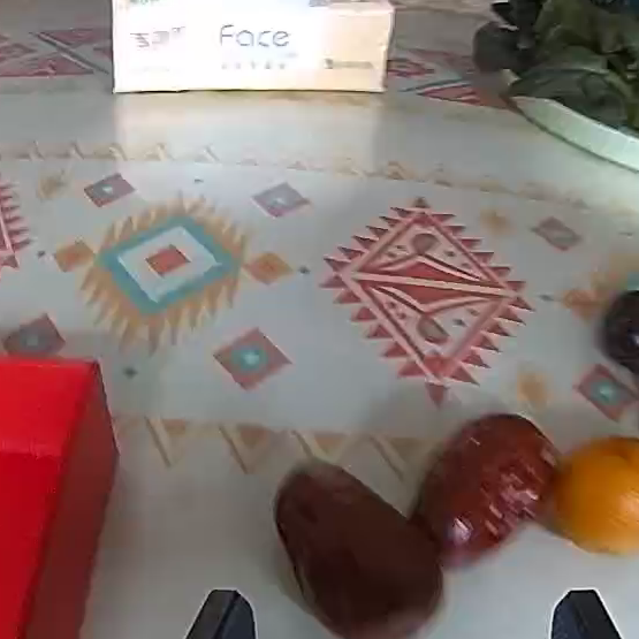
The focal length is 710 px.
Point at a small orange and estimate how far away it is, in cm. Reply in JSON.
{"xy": [614, 489], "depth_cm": 16.3}
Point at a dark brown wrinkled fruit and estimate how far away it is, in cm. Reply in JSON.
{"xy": [364, 568], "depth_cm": 13.9}
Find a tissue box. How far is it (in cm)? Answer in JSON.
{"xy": [275, 22], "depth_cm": 29.6}
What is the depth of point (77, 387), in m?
0.153
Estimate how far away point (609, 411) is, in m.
0.220
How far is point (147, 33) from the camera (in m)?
0.284
